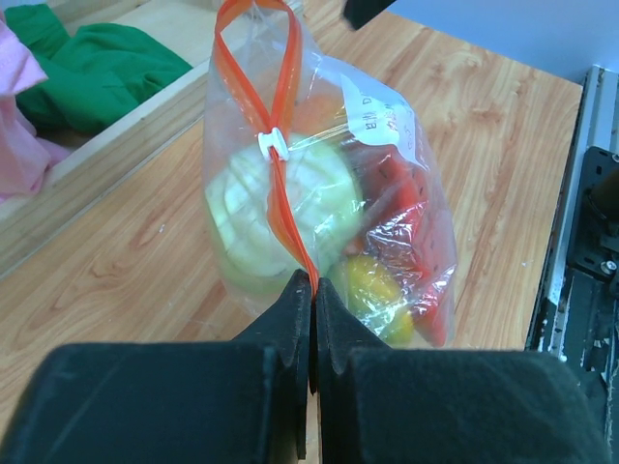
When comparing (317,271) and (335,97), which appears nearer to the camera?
(317,271)

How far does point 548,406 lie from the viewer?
0.031m

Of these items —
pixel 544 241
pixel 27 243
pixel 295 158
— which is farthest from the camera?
pixel 544 241

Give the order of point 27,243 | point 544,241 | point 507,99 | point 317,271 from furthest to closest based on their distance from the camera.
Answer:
point 507,99, point 544,241, point 27,243, point 317,271

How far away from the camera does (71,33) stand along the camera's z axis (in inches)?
18.84

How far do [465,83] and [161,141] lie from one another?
422 mm

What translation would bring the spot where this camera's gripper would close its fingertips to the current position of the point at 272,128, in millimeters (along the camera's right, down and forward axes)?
(-19, -67, 23)

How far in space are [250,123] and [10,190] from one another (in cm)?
22.4

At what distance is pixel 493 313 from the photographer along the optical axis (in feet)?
1.164

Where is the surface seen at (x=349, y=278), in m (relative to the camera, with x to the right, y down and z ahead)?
(0.015, 0.019, 0.167)

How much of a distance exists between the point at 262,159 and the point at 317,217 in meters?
0.042

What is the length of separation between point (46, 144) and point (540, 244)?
20.68 inches

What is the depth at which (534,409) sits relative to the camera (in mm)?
31

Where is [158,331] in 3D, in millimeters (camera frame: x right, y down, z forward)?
(-132, 80, 315)

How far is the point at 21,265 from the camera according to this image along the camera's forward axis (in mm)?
332

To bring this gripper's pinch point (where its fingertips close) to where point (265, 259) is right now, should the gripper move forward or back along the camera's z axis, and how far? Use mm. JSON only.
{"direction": "forward", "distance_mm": 22}

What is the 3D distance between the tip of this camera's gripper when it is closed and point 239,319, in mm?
197

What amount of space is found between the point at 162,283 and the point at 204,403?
0.333 metres

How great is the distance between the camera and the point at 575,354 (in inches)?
13.46

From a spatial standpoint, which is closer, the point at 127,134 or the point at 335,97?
the point at 335,97

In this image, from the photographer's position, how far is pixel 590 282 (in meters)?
0.384

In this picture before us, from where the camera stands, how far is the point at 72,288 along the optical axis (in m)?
0.326

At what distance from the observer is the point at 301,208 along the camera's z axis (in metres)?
0.166

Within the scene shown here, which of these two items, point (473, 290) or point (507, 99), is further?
point (507, 99)

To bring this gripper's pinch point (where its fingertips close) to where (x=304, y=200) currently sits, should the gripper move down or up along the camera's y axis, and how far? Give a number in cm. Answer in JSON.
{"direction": "up", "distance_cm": 3.4}

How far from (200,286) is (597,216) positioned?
43.1 cm

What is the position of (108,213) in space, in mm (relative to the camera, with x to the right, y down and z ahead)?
(-203, -22, 369)
